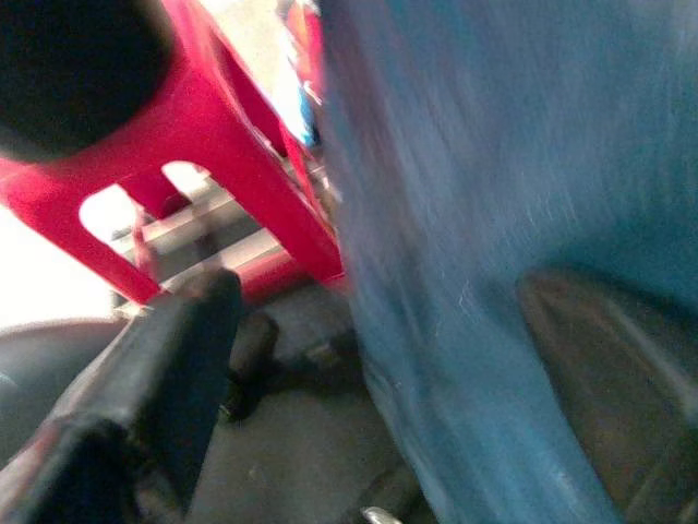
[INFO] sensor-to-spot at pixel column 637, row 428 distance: 65 mm
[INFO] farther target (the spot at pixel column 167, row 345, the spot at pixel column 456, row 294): the spot at pixel column 456, row 294
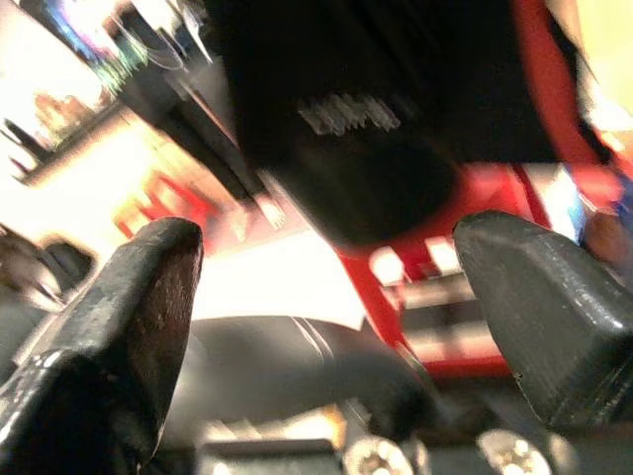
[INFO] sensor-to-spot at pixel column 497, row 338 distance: 89 mm
